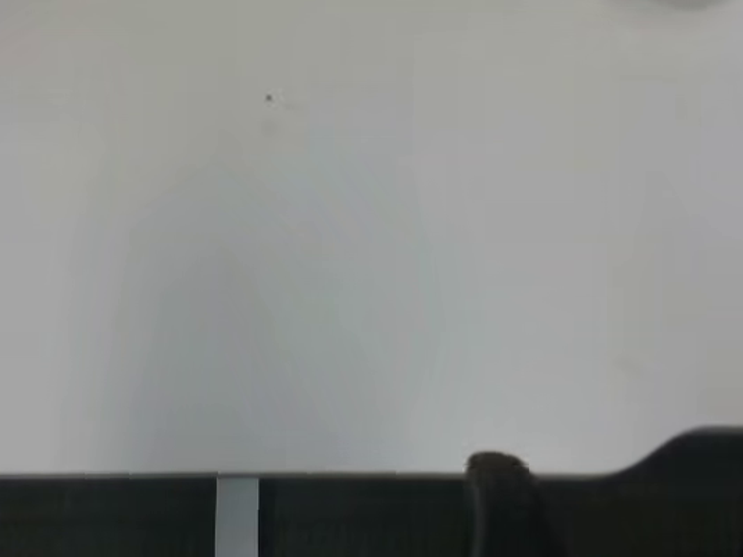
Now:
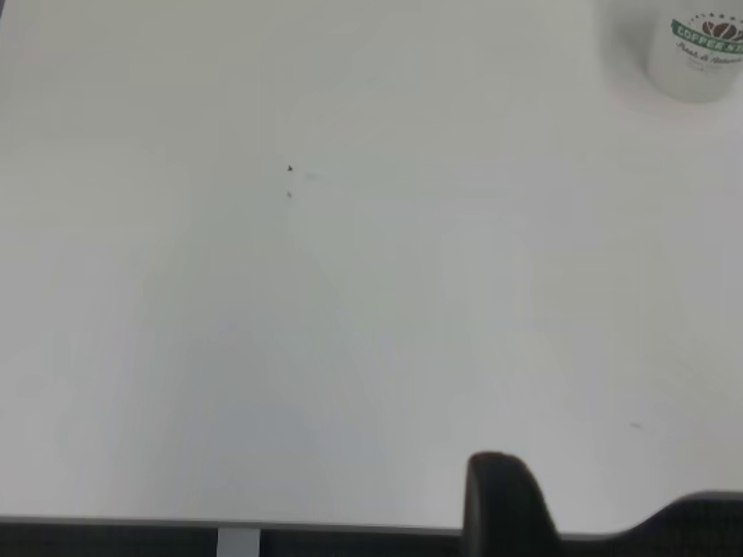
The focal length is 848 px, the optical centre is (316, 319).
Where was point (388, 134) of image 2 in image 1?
[373, 58]
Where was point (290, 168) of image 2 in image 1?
[270, 96]
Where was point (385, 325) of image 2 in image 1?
[375, 265]
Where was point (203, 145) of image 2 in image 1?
[178, 77]
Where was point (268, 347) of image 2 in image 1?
[255, 292]
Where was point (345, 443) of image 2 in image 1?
[337, 389]
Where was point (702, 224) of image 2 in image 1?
[703, 145]
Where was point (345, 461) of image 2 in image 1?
[337, 407]
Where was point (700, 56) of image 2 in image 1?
out of view
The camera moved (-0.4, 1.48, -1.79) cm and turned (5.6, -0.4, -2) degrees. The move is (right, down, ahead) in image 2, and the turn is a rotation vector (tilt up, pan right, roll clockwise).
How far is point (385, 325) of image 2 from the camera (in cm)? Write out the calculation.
Same point in image 1: (375, 265)
Lens distortion: small
With the camera's turn undone = (375, 265) rotated by (-5.6, 0.4, 2) degrees = (381, 350)
Disparity in y = 350 - 325 = 25 px
Pixels from centre = 350 - 319 = 31 px
Depth = (focal length · move down - pixels from centre · move ahead) / disparity = (848 · 1.48 - 31 · (-1.79)) / 25 = (1255.04 - (-55.49)) / 25 = 1310.53 / 25 = 52.4 cm
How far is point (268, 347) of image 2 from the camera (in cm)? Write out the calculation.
Same point in image 1: (255, 292)
Lens distortion: small
With the camera's turn undone = (255, 292) rotated by (-5.6, 0.4, 2) degrees = (260, 373)
Disparity in y = 373 - 347 = 26 px
Pixels from centre = 373 - 319 = 54 px
Depth = (focal length · move down - pixels from centre · move ahead) / disparity = (848 · 1.48 - 54 · (-1.79)) / 26 = (1255.04 - (-96.66)) / 26 = 1351.7 / 26 = 52.0 cm
